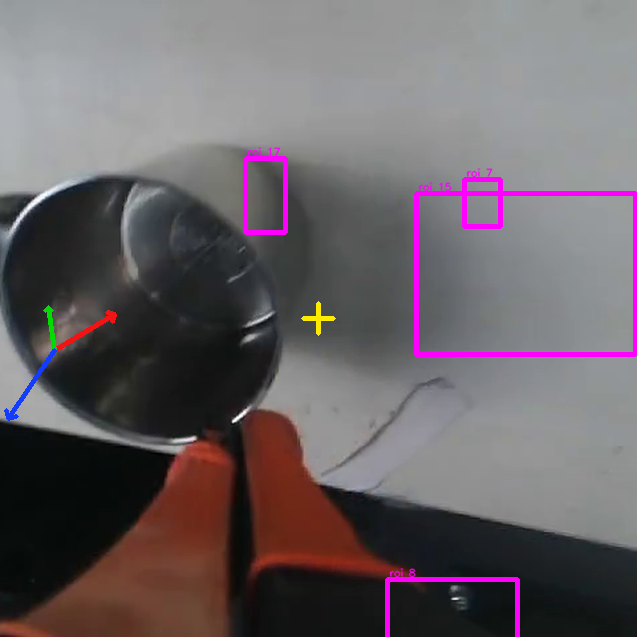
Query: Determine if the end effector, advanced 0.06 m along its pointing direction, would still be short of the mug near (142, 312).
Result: yes
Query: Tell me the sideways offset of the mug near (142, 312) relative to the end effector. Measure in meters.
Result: left: 0.037 m
